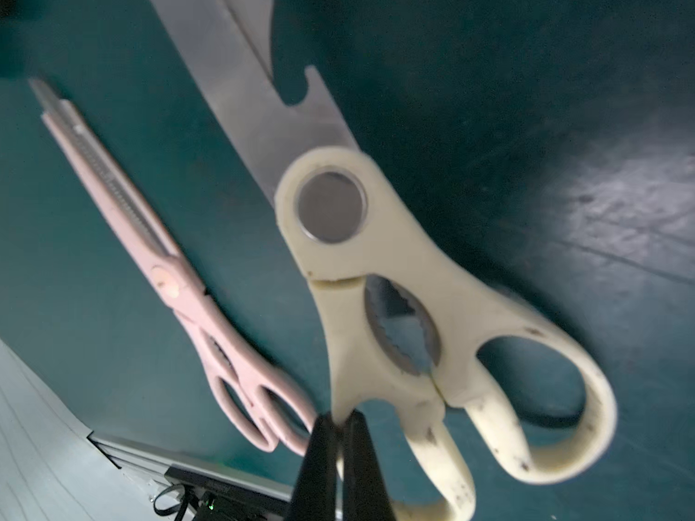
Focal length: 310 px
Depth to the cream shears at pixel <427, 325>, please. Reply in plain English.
Looks like 8.8 cm.
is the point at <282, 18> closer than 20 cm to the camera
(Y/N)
Y
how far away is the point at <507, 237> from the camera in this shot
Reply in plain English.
8.7 cm, roughly.
